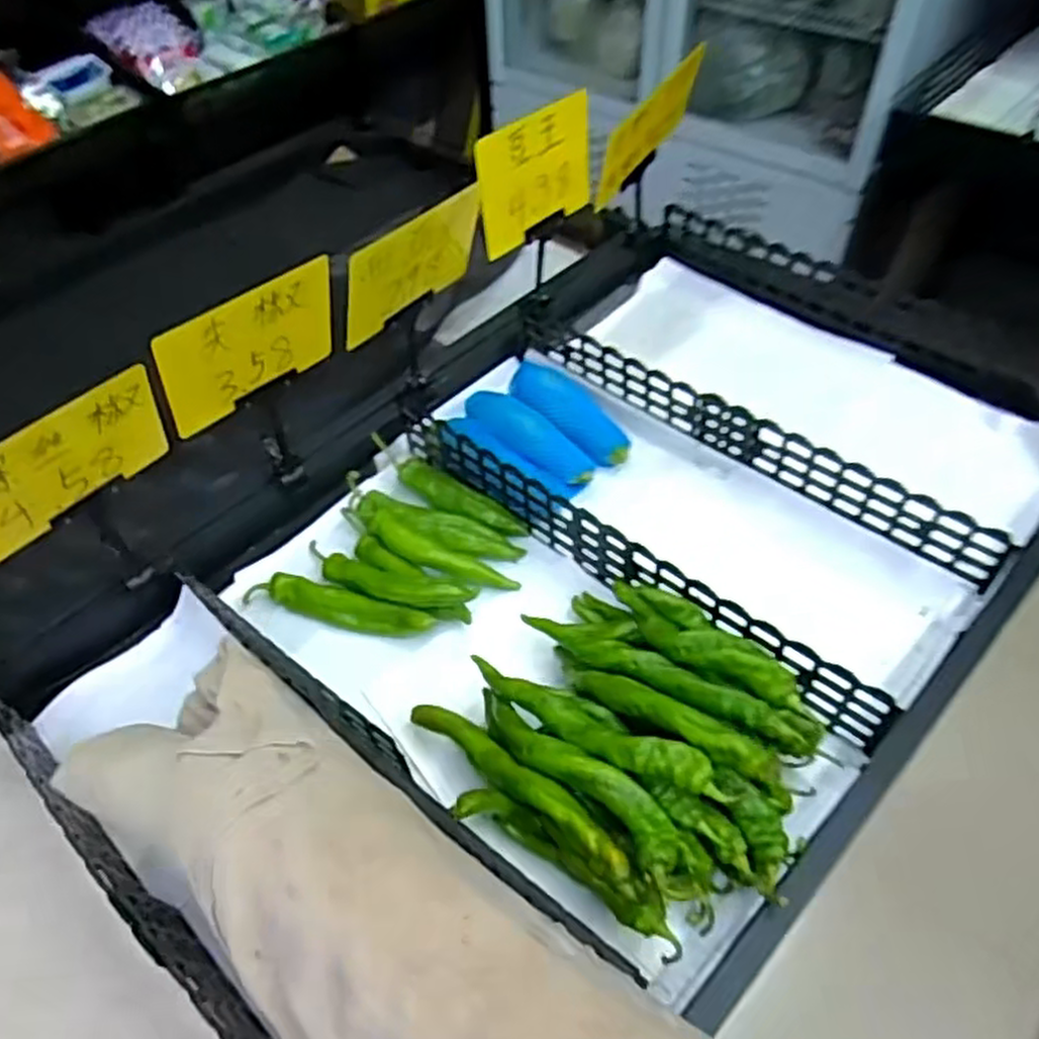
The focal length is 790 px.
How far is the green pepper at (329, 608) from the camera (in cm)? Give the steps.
Edge pixels: (258, 584), (425, 632)
True size ≈ 19.8 cm
Size in the image = √((425 − 258)² + (632 − 584)²) = 174 px
Depth = focal length × true size ÷ size in the image = 790 × 19.8 ÷ 174 = 89.9 cm
